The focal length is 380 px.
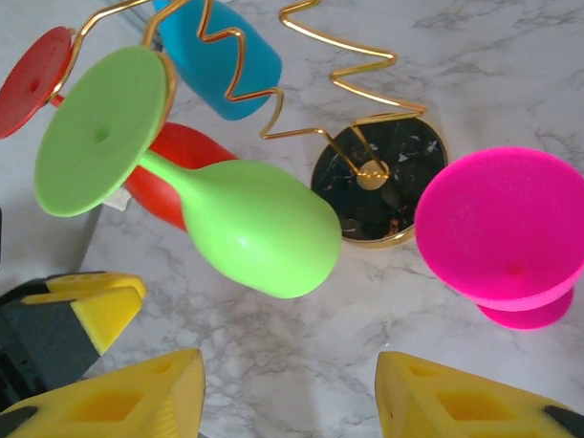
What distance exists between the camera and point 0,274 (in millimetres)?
648

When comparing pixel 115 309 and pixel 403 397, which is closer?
pixel 403 397

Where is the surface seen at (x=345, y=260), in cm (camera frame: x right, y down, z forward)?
(5.8, 4.6, 41.2)

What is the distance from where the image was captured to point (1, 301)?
22.5cm

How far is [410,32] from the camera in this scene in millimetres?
474

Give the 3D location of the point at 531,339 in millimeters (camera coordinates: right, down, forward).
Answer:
(193, 97, 302)

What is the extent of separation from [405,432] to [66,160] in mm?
154

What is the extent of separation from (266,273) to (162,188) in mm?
100

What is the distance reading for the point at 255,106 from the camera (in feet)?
1.156

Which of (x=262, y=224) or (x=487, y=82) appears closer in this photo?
(x=262, y=224)

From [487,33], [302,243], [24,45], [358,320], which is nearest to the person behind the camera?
[302,243]

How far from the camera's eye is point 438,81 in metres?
0.428

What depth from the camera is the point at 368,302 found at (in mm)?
382

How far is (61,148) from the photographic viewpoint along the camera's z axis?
0.511ft

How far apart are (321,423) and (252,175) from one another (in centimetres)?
27.8

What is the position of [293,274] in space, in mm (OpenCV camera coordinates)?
(1, 35, 236)

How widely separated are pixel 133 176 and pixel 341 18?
1.397 feet

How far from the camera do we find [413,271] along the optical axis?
370 mm

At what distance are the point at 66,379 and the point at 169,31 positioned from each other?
0.843 feet

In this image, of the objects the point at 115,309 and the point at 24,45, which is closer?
the point at 115,309

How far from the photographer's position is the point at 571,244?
175 millimetres

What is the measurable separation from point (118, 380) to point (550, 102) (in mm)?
423

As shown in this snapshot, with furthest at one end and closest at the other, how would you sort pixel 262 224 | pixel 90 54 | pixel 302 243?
1. pixel 90 54
2. pixel 302 243
3. pixel 262 224
